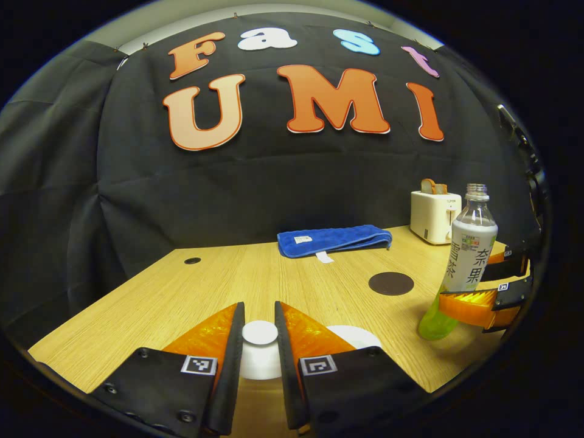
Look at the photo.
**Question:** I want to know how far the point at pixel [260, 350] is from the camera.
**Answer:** about 88 mm

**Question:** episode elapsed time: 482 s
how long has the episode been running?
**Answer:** 482 s

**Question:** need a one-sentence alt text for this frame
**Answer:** Fisheye view of a gripper over a table with a bottle, a toaster and a blue cloth, in front of a dark curtain with colorful letters.

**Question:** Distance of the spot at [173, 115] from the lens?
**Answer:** about 508 mm

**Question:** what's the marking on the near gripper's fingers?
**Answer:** Each finger has a small black-and-white square fiducial-style tag on it.

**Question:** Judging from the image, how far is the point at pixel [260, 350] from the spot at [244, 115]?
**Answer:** about 666 mm

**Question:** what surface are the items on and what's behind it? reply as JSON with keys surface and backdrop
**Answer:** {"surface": "light wood-grain table", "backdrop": "black curtain"}

